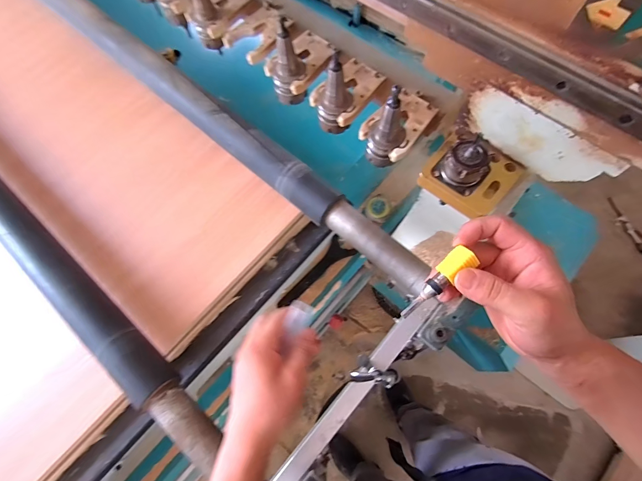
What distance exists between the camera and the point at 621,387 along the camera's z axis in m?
0.25

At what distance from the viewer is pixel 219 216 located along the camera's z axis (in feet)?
2.12

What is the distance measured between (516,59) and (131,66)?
70.2cm

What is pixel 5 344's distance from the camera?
1284mm

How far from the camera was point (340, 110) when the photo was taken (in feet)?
1.52

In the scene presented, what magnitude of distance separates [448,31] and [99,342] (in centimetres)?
58.6

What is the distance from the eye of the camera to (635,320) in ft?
4.98

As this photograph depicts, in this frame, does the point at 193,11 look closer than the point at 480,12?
No

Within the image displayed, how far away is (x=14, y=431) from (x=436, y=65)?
1.59m

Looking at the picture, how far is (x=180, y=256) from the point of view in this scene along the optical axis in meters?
0.62

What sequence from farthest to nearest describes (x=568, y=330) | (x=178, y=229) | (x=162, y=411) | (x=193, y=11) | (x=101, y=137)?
(x=101, y=137) → (x=178, y=229) → (x=193, y=11) → (x=162, y=411) → (x=568, y=330)

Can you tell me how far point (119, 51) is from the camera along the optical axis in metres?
0.69

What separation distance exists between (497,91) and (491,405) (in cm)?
137.5

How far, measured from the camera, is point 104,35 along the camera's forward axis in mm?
698

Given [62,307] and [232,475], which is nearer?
[232,475]

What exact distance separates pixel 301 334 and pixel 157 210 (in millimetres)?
449

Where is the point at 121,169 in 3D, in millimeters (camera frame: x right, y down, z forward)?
(-399, -140, 663)

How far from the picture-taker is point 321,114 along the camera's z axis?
47.3 cm

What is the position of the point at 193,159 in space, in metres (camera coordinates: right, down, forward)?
(-0.259, -0.163, 0.675)

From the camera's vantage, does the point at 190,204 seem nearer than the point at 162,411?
No

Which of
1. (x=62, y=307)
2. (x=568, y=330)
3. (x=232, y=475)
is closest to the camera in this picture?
(x=568, y=330)

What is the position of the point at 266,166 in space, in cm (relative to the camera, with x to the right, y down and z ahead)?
(-9.6, -12.6, 57.3)

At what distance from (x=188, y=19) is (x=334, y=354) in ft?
4.06
